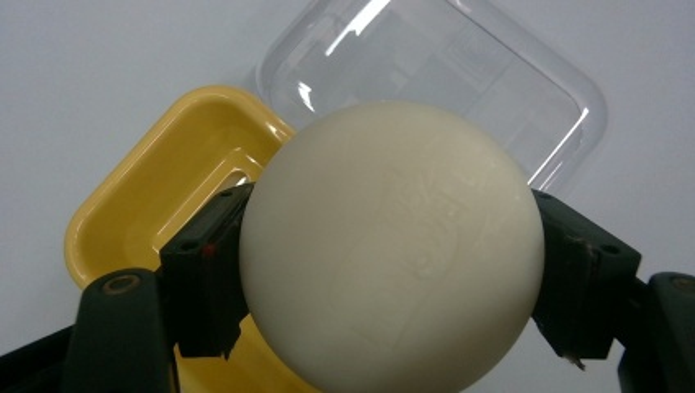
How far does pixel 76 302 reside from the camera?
16.4 cm

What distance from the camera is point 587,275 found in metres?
0.07

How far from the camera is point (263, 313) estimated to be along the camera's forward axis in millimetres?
73

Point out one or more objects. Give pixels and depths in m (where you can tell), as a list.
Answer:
- yellow tray (154,203): 0.145 m
- clear lid (494,74)
- cream ball (390,246): 0.067 m

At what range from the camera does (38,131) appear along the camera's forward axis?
17.3 cm

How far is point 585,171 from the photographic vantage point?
15.8cm

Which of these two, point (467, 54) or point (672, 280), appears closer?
point (672, 280)

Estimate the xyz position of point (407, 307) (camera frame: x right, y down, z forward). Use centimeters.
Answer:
(1.1, 2.0, 6.5)

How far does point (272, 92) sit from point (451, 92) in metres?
0.08

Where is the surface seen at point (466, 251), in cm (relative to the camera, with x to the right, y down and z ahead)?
(2.2, 1.0, 6.7)

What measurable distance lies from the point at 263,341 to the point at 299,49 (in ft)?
0.43

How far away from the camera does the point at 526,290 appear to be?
0.235 feet

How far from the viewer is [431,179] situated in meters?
0.07

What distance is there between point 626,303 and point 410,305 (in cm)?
4.0

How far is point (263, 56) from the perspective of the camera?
0.556 feet

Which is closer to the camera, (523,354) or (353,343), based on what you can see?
(353,343)
